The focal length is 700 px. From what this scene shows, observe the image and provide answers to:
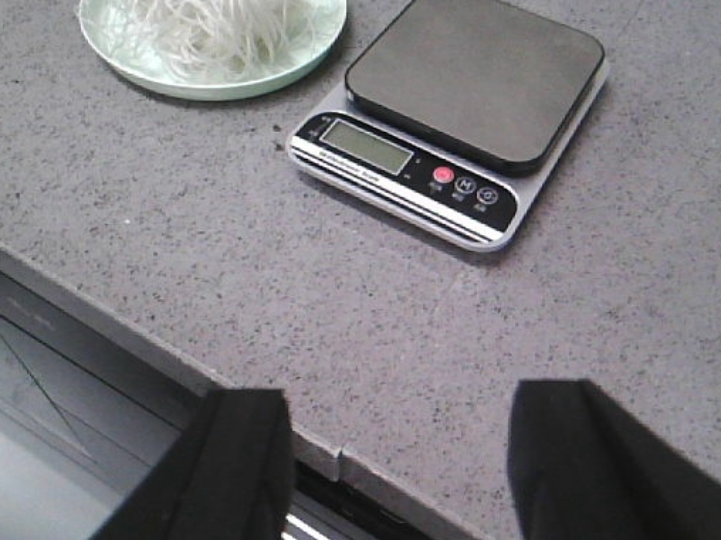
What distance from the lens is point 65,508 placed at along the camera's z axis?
110.8cm

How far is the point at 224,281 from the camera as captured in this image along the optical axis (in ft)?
1.266

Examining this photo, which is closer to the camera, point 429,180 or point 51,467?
point 429,180

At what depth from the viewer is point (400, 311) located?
380mm

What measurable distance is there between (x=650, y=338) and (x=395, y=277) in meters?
0.143

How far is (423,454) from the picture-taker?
0.335 meters

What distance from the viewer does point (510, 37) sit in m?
0.464

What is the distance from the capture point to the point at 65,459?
1.142 m

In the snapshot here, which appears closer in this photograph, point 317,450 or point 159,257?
point 317,450

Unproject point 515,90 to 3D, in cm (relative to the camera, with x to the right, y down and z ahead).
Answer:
(9.8, -11.4, 43.5)

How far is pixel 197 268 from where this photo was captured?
15.35 inches

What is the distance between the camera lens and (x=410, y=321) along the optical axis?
37.7 cm

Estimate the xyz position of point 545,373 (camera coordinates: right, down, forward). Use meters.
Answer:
(0.096, 0.054, 0.363)

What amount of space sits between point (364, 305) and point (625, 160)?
209mm

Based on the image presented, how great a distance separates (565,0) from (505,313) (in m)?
0.311

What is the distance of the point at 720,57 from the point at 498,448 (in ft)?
1.227

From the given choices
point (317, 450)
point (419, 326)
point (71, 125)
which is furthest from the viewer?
point (71, 125)

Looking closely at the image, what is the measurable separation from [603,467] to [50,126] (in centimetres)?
43.5

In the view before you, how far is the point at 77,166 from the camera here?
16.84 inches

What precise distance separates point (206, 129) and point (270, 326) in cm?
15.4

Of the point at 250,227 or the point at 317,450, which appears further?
the point at 250,227

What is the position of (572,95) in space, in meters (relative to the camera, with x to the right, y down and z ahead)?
(0.134, -0.110, 0.434)

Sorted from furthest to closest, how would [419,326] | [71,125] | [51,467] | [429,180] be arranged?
[51,467]
[71,125]
[429,180]
[419,326]
